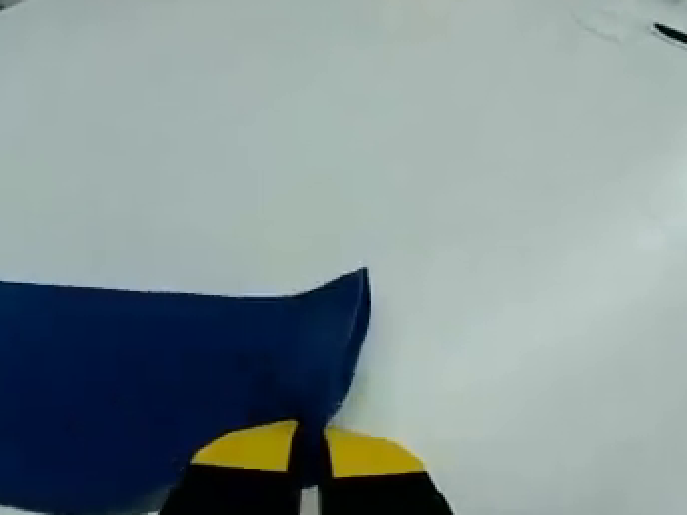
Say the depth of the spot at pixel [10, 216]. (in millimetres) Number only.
204
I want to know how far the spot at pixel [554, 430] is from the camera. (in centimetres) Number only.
14.7
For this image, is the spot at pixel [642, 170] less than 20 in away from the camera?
Yes.
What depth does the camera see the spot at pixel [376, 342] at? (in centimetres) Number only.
17.1
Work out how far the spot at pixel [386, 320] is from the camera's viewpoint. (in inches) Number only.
7.0
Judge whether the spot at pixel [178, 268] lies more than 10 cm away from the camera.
Yes.
